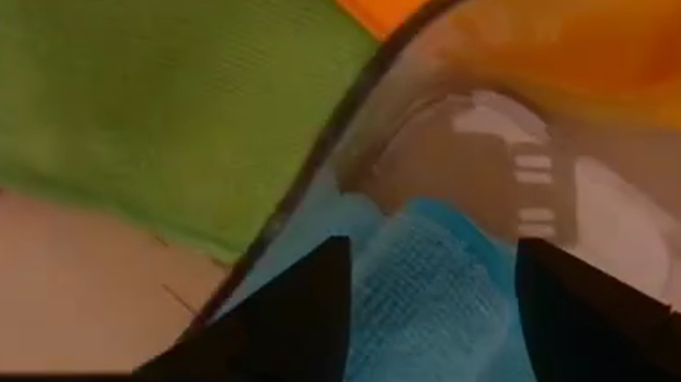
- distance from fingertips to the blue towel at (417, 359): 3 cm
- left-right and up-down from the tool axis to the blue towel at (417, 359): left: 1 cm and down: 3 cm
